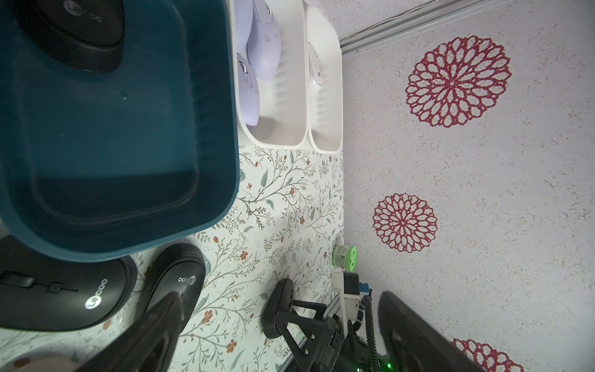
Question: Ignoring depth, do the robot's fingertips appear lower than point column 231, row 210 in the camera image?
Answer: Yes.

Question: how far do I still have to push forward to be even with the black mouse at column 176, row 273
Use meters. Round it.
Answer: 0.09 meters.

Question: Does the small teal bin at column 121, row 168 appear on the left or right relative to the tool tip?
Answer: Left.

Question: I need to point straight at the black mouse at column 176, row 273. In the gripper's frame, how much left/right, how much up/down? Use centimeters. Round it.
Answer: Left: 11 centimeters / down: 9 centimeters.

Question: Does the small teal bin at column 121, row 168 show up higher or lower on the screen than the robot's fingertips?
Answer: Higher.

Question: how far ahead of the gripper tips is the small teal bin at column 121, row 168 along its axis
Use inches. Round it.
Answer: 5 inches.

